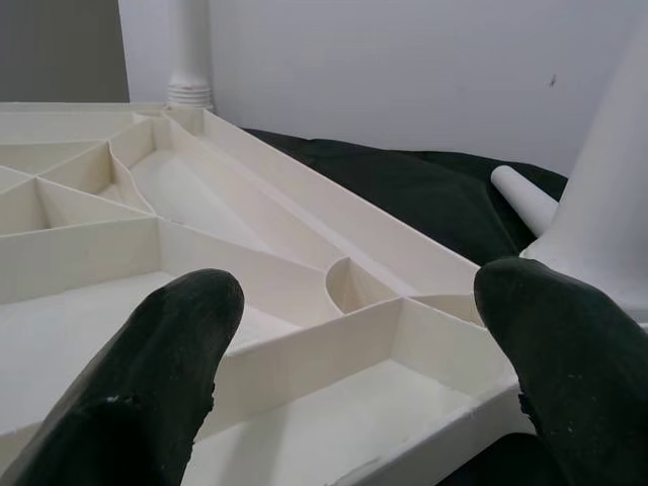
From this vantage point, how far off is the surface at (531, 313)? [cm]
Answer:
8.0 centimeters.
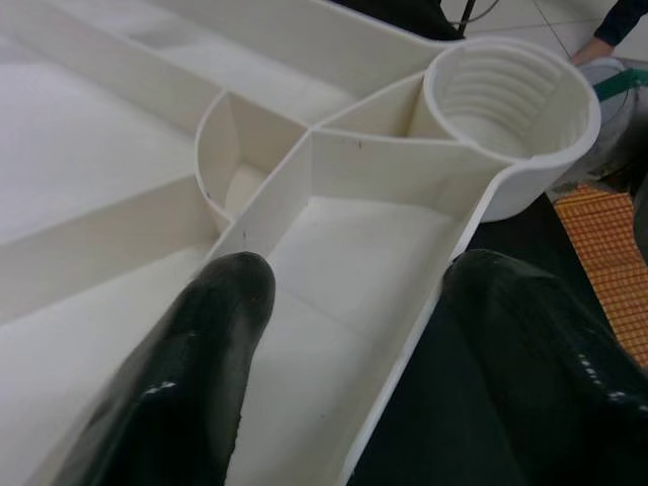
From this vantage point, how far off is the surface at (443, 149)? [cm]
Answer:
13.6 centimeters.
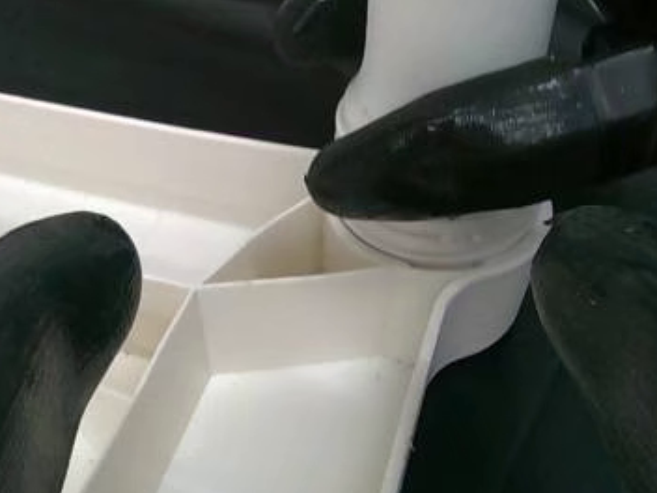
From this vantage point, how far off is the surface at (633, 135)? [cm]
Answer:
13.1 centimeters.
